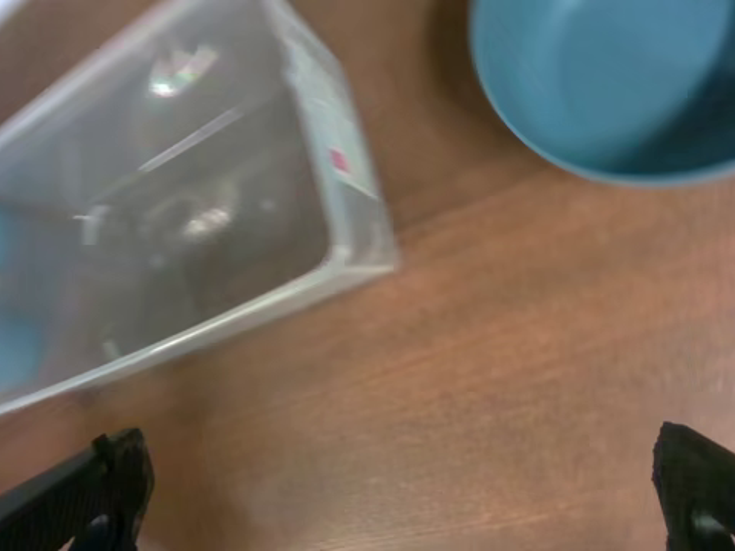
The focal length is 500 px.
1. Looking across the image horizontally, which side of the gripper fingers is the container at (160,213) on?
Left.
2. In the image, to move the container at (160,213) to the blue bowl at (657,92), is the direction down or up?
Up.
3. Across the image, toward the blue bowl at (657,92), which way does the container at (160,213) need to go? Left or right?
Right.
